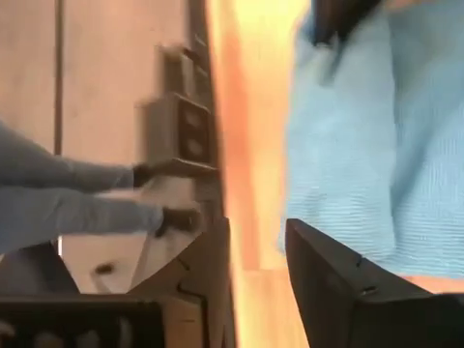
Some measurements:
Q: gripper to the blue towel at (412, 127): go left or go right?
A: right
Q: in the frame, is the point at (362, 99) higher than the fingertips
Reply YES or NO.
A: YES
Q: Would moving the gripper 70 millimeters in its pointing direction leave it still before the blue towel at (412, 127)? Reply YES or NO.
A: NO
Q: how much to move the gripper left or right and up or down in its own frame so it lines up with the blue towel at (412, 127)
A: 79 millimeters right, then 25 millimeters up
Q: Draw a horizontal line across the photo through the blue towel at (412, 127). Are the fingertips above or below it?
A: below
